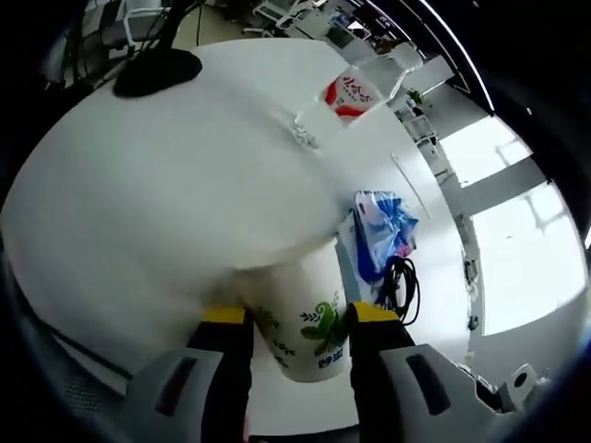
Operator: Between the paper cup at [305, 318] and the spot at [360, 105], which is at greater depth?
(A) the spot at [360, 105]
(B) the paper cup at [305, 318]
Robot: A
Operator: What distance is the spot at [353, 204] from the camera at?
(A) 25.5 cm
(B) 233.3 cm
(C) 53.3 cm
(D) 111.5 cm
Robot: A
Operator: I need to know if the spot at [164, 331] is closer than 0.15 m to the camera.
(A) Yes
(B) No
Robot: A
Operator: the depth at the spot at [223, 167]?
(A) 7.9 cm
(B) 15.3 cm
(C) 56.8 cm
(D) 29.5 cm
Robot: B
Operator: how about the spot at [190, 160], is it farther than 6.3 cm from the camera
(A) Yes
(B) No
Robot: A
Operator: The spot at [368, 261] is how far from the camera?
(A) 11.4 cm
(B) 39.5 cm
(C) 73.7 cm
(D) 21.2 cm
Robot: D
